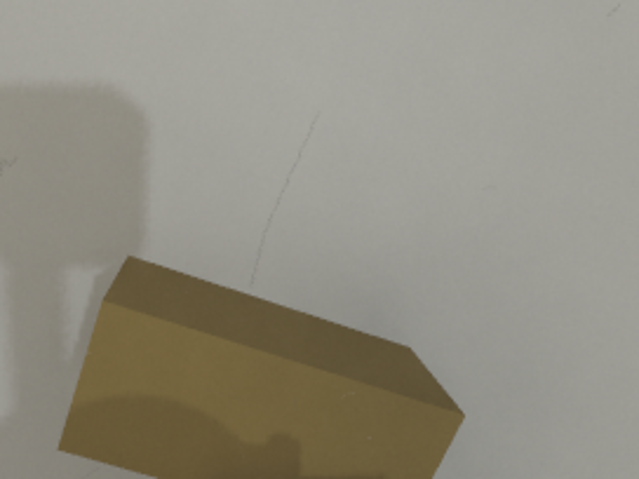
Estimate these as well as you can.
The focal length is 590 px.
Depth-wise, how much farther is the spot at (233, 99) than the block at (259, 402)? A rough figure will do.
Around 24 mm deeper.
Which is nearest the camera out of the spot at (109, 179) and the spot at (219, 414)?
It looks like the spot at (219, 414) is nearer.
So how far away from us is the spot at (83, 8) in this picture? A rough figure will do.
Approximately 139 mm.
